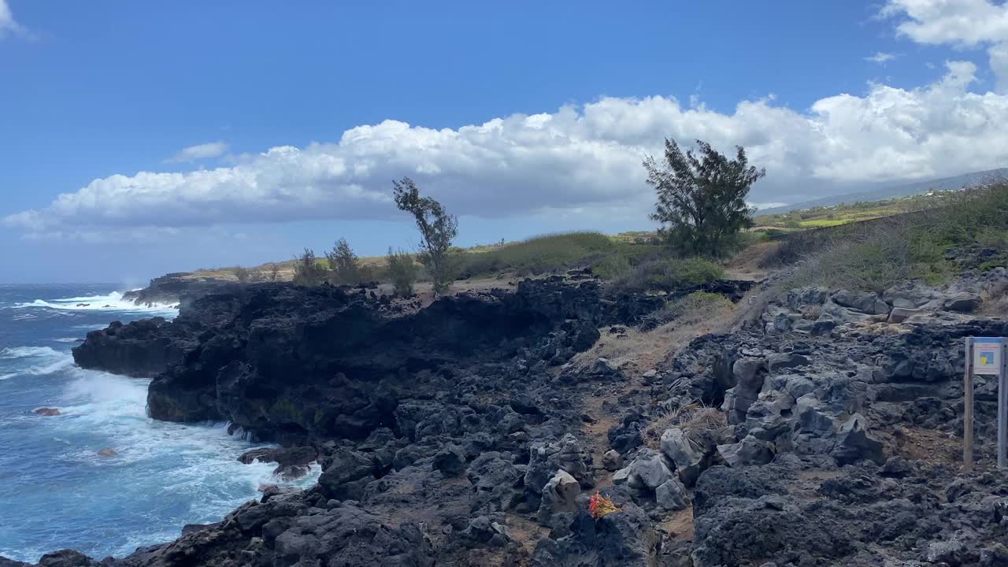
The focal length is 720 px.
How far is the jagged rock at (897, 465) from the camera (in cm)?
635.5
